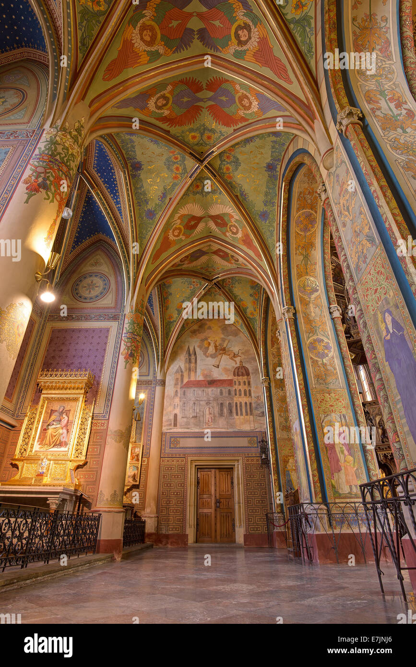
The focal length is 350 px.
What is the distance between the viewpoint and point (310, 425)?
7.17 meters

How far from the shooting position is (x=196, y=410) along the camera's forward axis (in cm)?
1373

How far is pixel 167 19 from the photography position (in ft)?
21.6

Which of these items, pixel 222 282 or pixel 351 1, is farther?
pixel 222 282

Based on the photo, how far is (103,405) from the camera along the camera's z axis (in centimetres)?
954

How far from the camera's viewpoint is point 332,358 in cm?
775

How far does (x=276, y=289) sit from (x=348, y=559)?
20.2 ft

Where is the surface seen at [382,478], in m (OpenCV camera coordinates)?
(1.50, 1.25, 2.99)

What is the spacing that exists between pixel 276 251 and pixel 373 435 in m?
5.23

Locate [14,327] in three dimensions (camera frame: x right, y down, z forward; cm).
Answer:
(-224, -7, 402)

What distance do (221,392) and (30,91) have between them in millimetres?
10888

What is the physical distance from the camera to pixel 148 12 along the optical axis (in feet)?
20.9

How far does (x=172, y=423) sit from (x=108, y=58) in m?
11.2

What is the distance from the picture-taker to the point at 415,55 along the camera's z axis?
4523 mm

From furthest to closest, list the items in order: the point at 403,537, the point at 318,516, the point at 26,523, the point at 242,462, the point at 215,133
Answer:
the point at 242,462 → the point at 215,133 → the point at 318,516 → the point at 26,523 → the point at 403,537

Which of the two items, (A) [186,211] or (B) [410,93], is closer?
(B) [410,93]

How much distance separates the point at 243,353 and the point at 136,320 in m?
6.27

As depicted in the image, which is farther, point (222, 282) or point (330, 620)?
point (222, 282)

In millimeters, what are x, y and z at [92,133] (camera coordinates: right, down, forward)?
(-2190, -3810, 6605)

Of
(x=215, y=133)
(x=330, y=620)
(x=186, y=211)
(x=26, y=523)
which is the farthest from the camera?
(x=186, y=211)

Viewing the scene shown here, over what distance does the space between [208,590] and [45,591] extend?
5.14 ft

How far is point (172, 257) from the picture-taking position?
11.3 meters

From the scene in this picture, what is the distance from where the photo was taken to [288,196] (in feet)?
28.4
